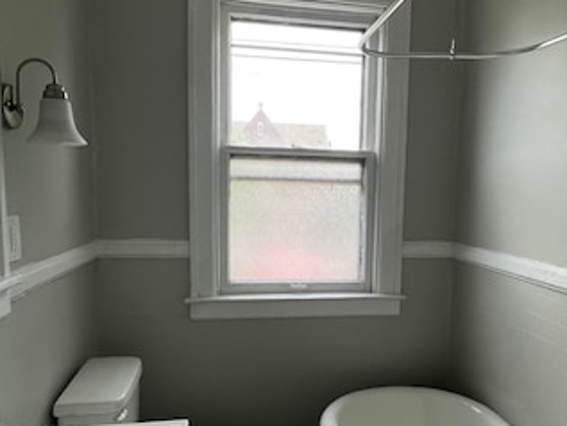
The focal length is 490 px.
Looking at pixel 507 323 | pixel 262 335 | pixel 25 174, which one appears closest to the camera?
pixel 25 174

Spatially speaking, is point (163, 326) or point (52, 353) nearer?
point (52, 353)

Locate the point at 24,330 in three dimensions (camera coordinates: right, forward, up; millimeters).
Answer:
(-720, 1398, -333)

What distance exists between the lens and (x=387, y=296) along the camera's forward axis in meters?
2.26

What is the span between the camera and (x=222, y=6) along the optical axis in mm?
2226

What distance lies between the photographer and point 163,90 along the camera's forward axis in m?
2.15

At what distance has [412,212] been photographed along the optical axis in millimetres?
2304

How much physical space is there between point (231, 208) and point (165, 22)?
83 cm

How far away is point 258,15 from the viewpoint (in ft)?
7.38

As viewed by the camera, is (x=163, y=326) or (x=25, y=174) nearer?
(x=25, y=174)

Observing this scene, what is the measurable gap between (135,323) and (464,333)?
1498 mm

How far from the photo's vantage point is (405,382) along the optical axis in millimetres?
2300

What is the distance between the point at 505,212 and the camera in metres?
1.92

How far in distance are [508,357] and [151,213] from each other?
5.26 feet

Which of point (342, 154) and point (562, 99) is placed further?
point (342, 154)

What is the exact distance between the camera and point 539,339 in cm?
166

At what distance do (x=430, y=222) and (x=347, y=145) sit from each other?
0.54 m

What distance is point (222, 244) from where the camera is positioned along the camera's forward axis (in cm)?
222

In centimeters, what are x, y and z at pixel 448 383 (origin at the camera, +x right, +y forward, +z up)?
(82, 230, -85)

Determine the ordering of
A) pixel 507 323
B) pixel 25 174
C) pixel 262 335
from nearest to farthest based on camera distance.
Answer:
pixel 25 174, pixel 507 323, pixel 262 335

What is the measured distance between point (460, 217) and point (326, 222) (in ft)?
2.11

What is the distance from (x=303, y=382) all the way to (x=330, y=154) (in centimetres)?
107

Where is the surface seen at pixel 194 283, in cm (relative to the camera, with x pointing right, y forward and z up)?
(-39, 216, -32)
